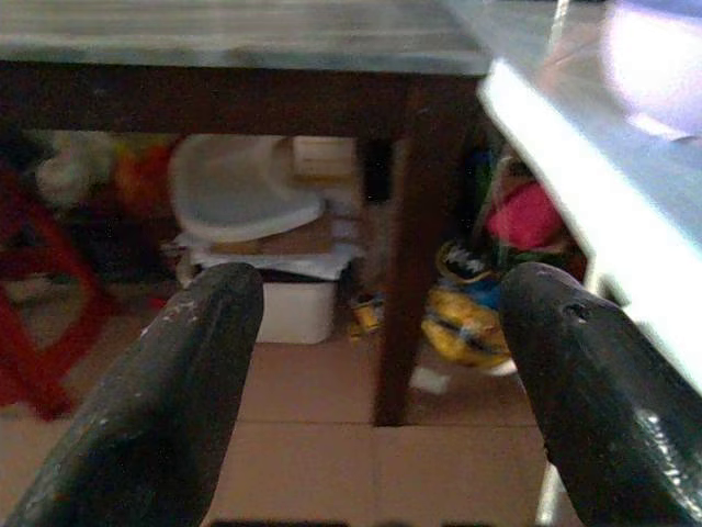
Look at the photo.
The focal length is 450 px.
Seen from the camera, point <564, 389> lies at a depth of 2.9 inches.
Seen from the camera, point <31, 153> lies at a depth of 37.7 inches.
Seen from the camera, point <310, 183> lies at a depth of 37.5 inches.
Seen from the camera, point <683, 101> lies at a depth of 9.5 inches.
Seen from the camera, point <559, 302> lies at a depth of 3.2 inches.
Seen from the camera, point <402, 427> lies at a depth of 34.1 inches.
